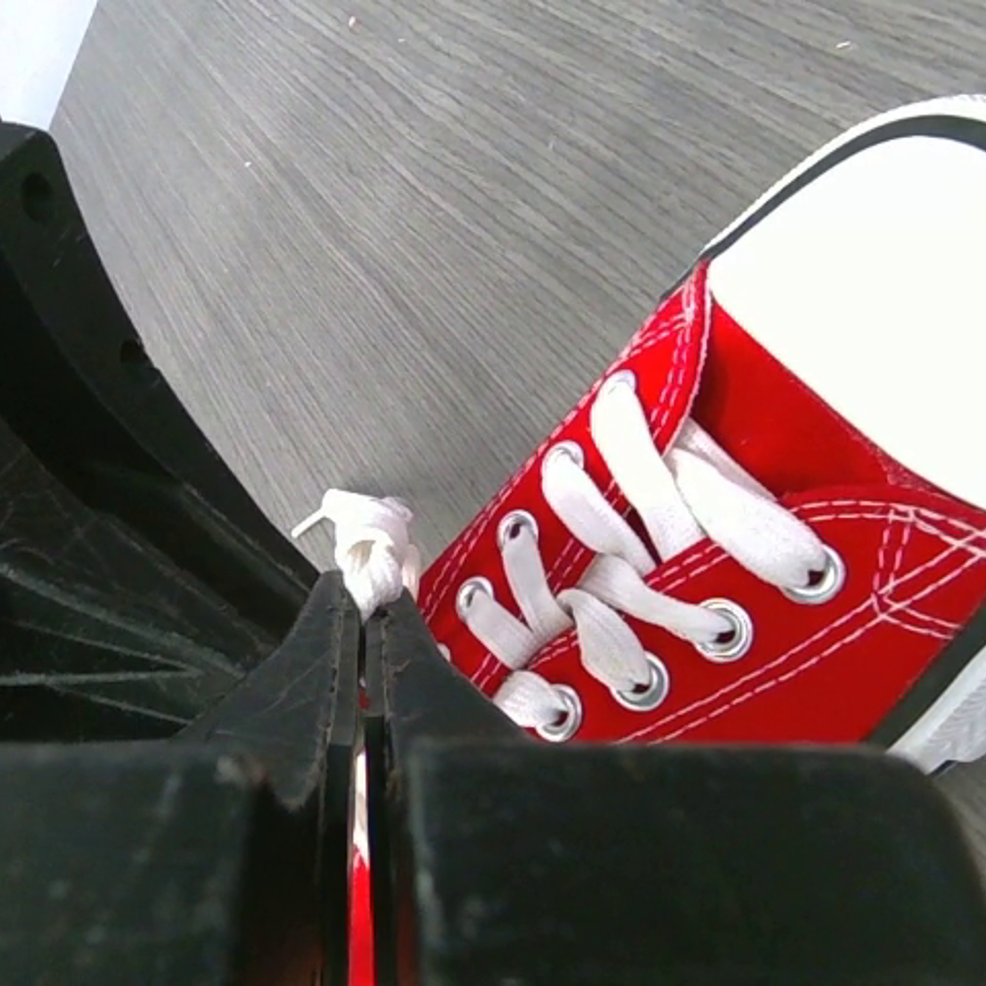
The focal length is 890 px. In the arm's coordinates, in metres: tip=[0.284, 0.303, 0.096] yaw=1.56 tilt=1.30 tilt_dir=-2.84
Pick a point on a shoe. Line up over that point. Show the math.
Shoe: pixel (810, 545)
Going straight down, the gripper lands at: (482, 614)
Offset right in the image ≈ 0.060 m
Offset up in the image ≈ 0.005 m
Image right, in the arm's axes = (cos(yaw), sin(yaw)) = (cos(1.56), sin(1.56)) = (0.011, 1.000)
Image up, in the arm's axes = (-sin(yaw), cos(yaw)) = (-1.000, 0.011)
Move = offset right × image right + offset up × image up = 0.060 × (0.011, 1.000) + 0.005 × (-1.000, 0.011) = (-0.004, 0.060) m
New position = tip + move = (0.284, 0.303) + (-0.004, 0.060) = (0.280, 0.363) m
Length of the move = √((-0.004)² + 0.060²) = 0.060 m
Lined up before the move (within 0.02 m)? 0.060 ≥ 0.02, so no
